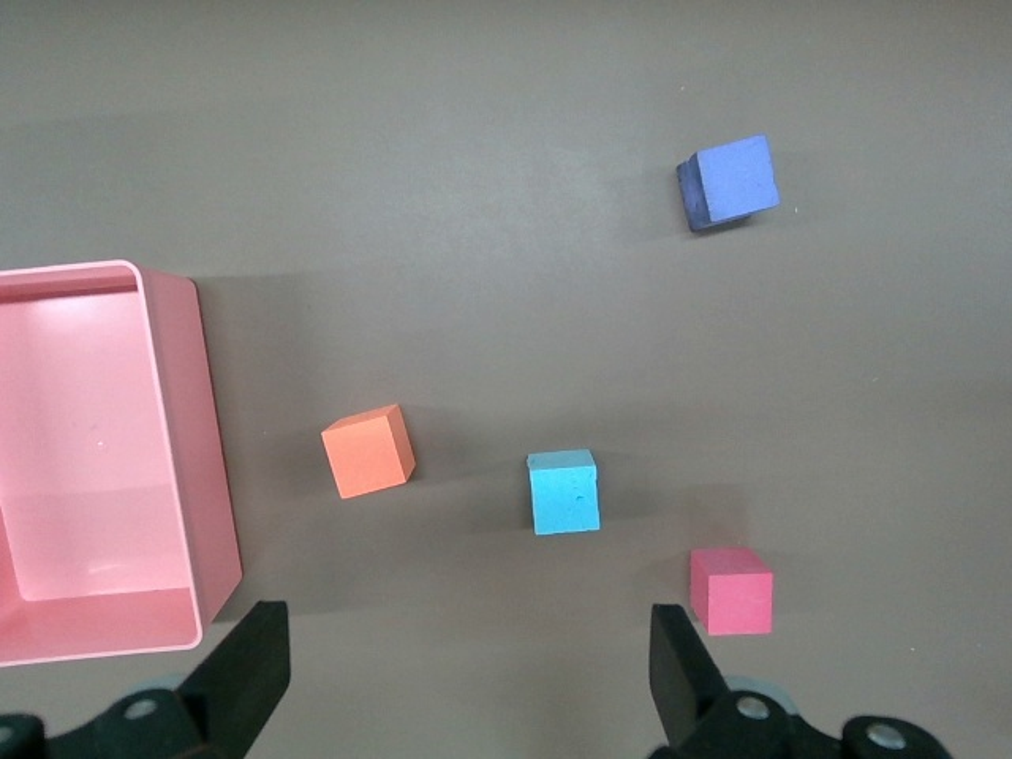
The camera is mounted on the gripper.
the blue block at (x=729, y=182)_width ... 2.9 inches
